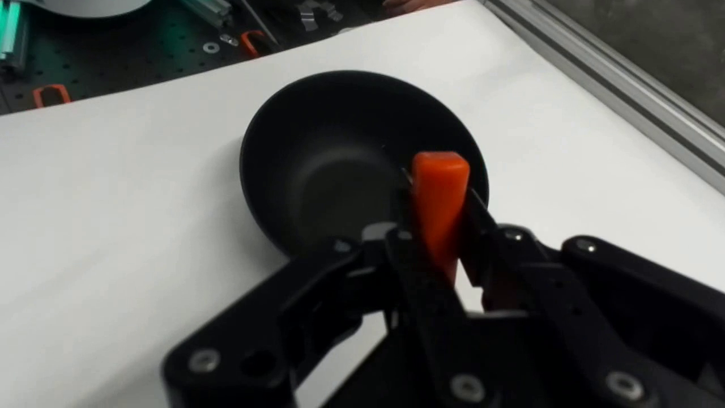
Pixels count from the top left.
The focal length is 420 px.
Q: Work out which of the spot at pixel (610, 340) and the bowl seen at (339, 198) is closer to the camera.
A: The spot at pixel (610, 340)
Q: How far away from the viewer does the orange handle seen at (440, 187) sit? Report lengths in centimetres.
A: 14.4cm
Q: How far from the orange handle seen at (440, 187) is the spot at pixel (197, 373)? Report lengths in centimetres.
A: 9.6cm
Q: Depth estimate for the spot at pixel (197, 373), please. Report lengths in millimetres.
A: 76mm
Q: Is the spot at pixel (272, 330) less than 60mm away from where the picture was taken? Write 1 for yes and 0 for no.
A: 0
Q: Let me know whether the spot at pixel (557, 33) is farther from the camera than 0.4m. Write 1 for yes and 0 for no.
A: 1
